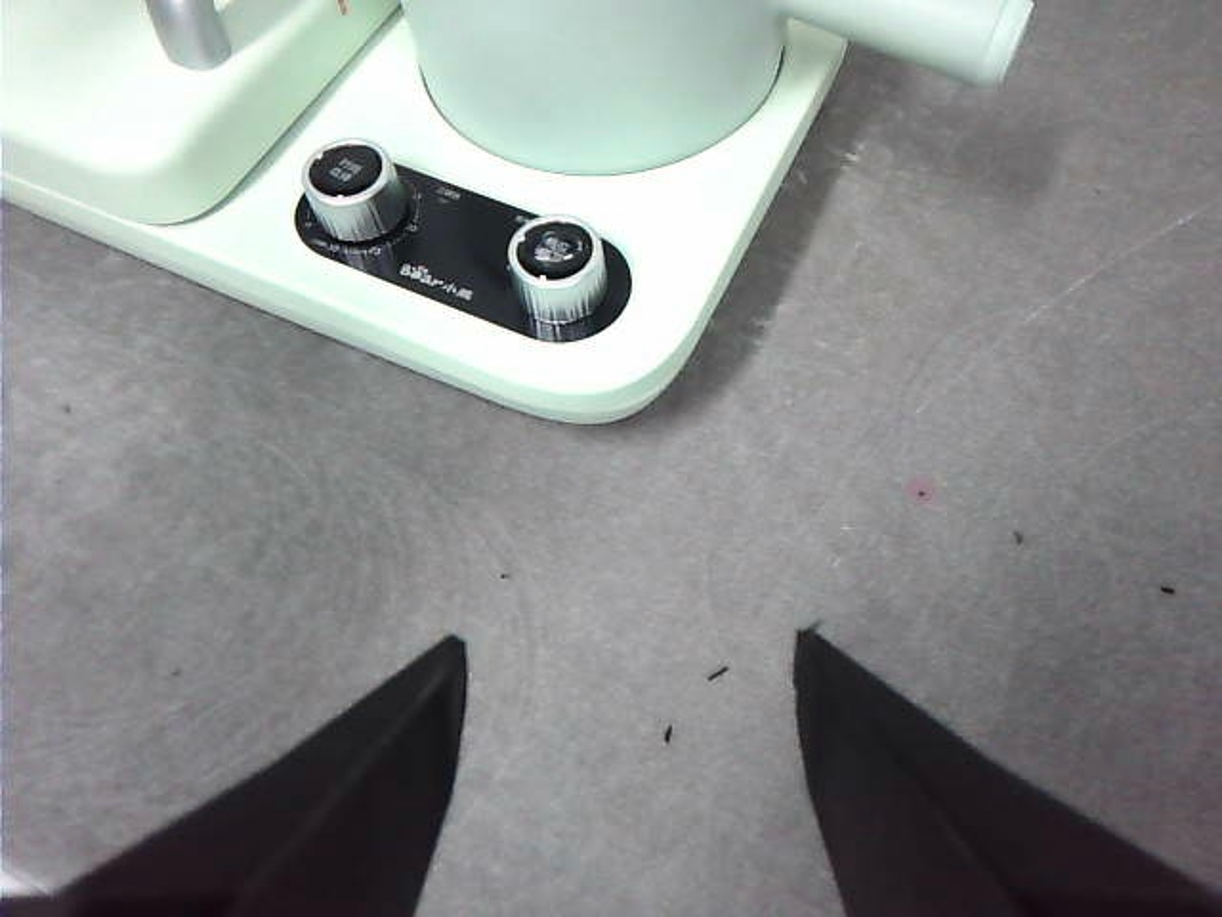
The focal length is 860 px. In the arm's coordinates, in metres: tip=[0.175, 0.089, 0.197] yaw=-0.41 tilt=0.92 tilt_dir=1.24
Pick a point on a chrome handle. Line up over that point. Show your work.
Chrome handle: pixel (184, 37)
Where the gripper would land: (674, 838)
Gap right in the image ≈ -0.167 m
Gap up in the image ≈ 0.249 m
Image right, in the arm's axes = (cos(yaw), sin(yaw)) = (cos(-0.41), sin(-0.41)) = (0.917, -0.399)
Image up, in the arm's axes = (-sin(yaw), cos(yaw)) = (0.399, 0.917)
Move = gap right · image right + gap up · image up = -0.167 · (0.917, -0.399) + 0.249 · (0.399, 0.917) = (-0.054, 0.295) m
Target = tip + move = (0.175, 0.089) + (-0.054, 0.295) = (0.121, 0.384) m
Distance to move = √((-0.054)² + 0.295²) = 0.300 m
Lined up already (within 0.02 m)? 0.300 ≥ 0.02, so no
